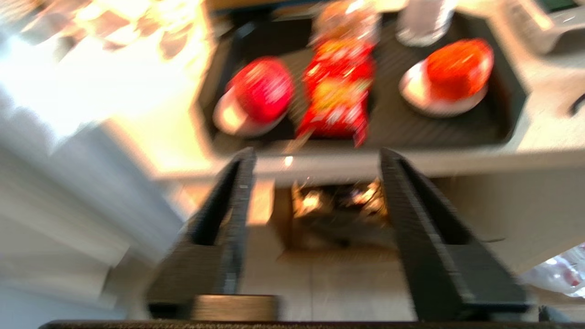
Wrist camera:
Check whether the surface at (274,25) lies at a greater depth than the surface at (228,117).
yes
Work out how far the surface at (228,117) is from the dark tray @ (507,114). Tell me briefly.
That's roughly 35.6 centimetres.
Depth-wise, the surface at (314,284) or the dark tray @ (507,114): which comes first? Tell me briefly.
The dark tray @ (507,114) is nearer.
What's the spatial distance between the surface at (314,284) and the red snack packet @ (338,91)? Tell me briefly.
roughly 92.0 centimetres
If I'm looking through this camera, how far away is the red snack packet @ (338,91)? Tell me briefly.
It's 37.7 centimetres away.
